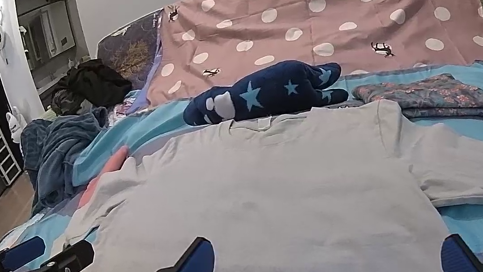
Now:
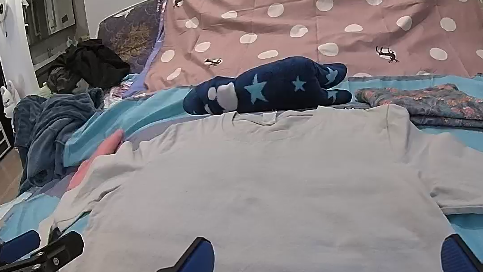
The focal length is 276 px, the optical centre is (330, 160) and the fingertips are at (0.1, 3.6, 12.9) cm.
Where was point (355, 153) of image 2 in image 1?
[347, 151]
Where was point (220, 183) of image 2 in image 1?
[218, 191]
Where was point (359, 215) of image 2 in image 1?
[351, 213]
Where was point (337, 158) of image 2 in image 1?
[330, 157]
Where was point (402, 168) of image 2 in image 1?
[394, 163]
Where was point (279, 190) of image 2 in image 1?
[273, 193]
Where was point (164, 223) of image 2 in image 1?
[166, 233]
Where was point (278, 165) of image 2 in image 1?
[273, 169]
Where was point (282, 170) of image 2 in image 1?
[277, 173]
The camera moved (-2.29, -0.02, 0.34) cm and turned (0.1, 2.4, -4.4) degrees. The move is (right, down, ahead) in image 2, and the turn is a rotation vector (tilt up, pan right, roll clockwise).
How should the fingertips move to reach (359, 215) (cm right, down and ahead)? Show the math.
In image 1: (351, 213)
Lens distortion: small
With the camera's turn undone = (351, 213) rotated by (-0.1, -2.4, 4.4) degrees = (335, 214)
Shift in x = 335 - 359 = -24 px
Pixels from centre = 335 - 330 = 5 px
Depth = (focal length × move right - pixels from centre × move ahead) / shift = (276 × (-2.29) - 5 × 0.34) / (-24) = (-632.04 - 1.7) / (-24) = -633.74 / (-24) = 26.4 cm
Right of the camera = (x - centre x) × depth / focal length = (359 - 330) × 26.4 / 276 = 2.8 cm
Down from the camera = (y - centre y) × depth / focal length = (215 - 160) × 26.4 / 276 = 5.3 cm
Offset = (right, down, depth) - fingertips = (2.8, 5.3, 26.4) - (0.1, 3.6, 12.9) = (2.7, 1.7, 13.5) cm
Between the fingers? no
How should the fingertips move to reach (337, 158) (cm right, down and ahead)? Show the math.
In image 1: (330, 157)
Lens distortion: small
With the camera's turn undone = (330, 157) rotated by (-0.1, -2.4, 4.4) degrees = (319, 157)
Shift in x = 319 - 337 = -18 px
Pixels from centre = 319 - 330 = -11 px
Depth = (focal length × move right - pixels from centre × move ahead) / shift = (276 × (-2.29) - (-11) × 0.34) / (-18) = (-632.04 - (-3.74)) / (-18) = -628.3 / (-18) = 34.9 cm
Right of the camera = (x - centre x) × depth / focal length = (337 - 330) × 34.9 / 276 = 0.9 cm
Down from the camera = (y - centre y) × depth / focal length = (158 - 160) × 34.9 / 276 = -0.3 cm
Offset = (right, down, depth) - fingertips = (0.9, -0.3, 34.9) - (0.1, 3.6, 12.9) = (0.8, -3.9, 22.0) cm
Between the fingers? no
